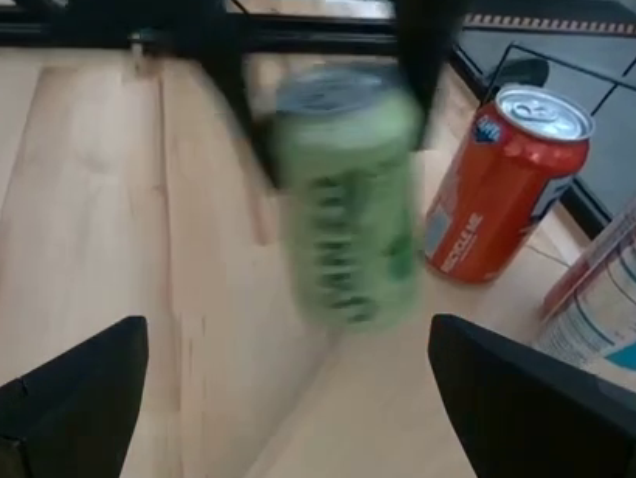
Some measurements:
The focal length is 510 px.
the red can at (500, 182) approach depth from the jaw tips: 19 centimetres
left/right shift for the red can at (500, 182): right: 13 centimetres
